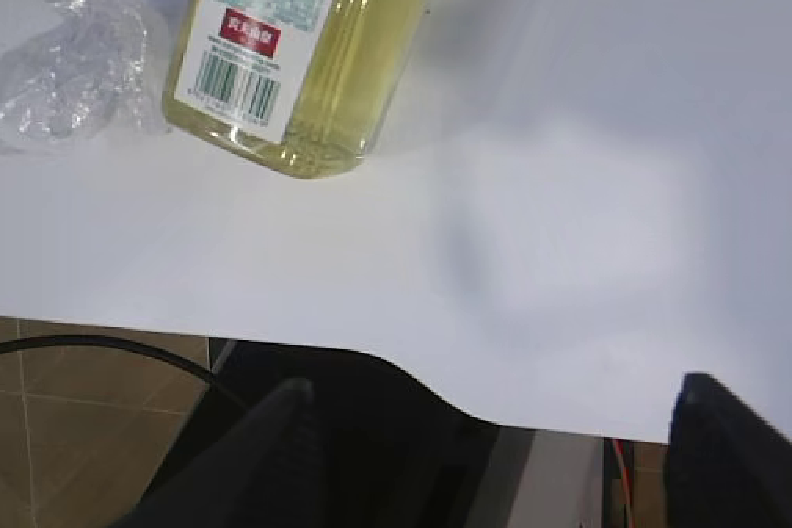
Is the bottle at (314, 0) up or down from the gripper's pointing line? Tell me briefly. The gripper should go up.
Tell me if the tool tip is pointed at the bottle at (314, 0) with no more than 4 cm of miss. no
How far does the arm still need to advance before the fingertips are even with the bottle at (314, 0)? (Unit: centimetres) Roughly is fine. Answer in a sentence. The forward offset of the bottle at (314, 0) from the gripper's fingertips along the gripper's axis is 13 cm.
